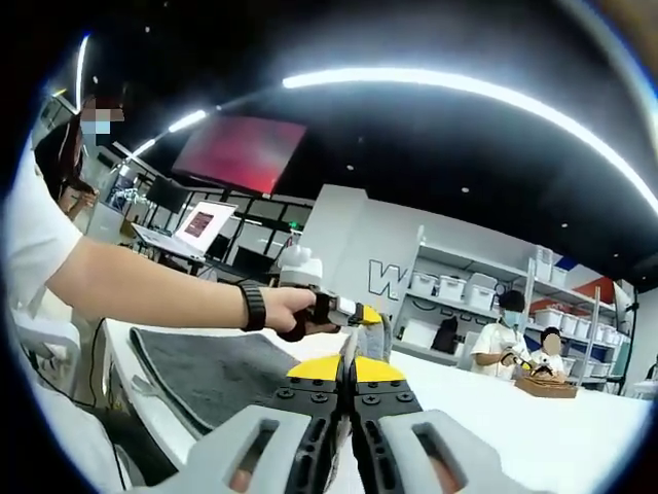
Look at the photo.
**Question:** Camera-to-towel @ (211, 373) range?
**Answer:** roughly 0.23 m

**Question:** Find the depth of the surface at (331, 128).
**Answer:** roughly 2.40 m

**Question:** How far does the surface at (369, 265) lie from the point of view of this shot?
**Answer:** roughly 3.02 m

**Question:** Report the point-to-point distance between the surface at (507, 184) and the towel @ (211, 373).
**Answer:** roughly 2.97 m

**Question:** Camera distance of the surface at (368, 168)?
**Answer:** roughly 2.84 m

**Question:** Tell me which of the surface at (325, 70) and the surface at (507, 184) sits nearer to the lens.
**Answer:** the surface at (325, 70)

**Question:** Tell me the distance between the surface at (325, 70) and the surface at (331, 128).
**Answer:** roughly 1.04 m

